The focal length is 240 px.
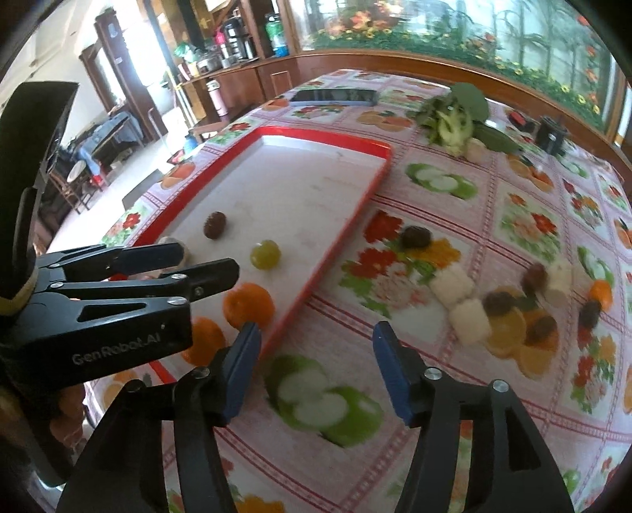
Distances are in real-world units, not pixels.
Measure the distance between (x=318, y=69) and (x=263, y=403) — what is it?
146.0cm

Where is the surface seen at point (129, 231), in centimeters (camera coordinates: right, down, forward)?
(-26.4, -4.6, 27.2)

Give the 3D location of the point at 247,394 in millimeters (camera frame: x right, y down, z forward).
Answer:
(-47, 93, 150)

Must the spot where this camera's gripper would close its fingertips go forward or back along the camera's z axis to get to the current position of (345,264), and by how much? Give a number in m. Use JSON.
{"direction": "forward", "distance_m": 0.065}

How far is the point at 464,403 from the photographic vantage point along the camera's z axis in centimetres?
6.0

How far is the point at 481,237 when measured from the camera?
18.4 cm

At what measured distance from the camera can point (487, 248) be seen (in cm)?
17.7

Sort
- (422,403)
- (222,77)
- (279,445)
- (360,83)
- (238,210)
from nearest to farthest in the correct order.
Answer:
(422,403) → (279,445) → (238,210) → (360,83) → (222,77)

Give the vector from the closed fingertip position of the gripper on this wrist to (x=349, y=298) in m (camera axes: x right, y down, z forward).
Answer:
(0.025, -0.010, 0.049)

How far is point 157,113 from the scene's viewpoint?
2.338 metres

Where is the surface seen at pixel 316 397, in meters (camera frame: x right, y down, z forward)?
(0.002, 0.089, 0.143)

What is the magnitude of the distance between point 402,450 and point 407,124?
0.390 m

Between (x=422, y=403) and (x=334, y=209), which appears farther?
(x=334, y=209)

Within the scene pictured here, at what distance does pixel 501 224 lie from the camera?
187 millimetres

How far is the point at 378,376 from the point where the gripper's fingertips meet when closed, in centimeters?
5.8

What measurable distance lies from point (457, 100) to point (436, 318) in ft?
1.067

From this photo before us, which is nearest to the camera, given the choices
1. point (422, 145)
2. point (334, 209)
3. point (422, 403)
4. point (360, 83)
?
point (422, 403)

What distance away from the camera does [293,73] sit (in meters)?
1.090

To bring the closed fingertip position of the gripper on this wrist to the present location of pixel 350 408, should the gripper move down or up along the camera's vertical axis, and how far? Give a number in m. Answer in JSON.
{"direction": "down", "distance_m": 0.057}

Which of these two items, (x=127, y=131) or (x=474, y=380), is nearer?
(x=474, y=380)

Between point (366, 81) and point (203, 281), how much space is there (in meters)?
0.560

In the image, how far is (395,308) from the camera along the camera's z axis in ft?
0.549

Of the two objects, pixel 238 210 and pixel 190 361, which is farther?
pixel 238 210

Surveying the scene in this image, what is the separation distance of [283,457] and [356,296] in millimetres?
128

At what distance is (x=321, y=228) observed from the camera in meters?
0.216

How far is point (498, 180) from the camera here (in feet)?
0.715

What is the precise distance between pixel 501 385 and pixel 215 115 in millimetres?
1736
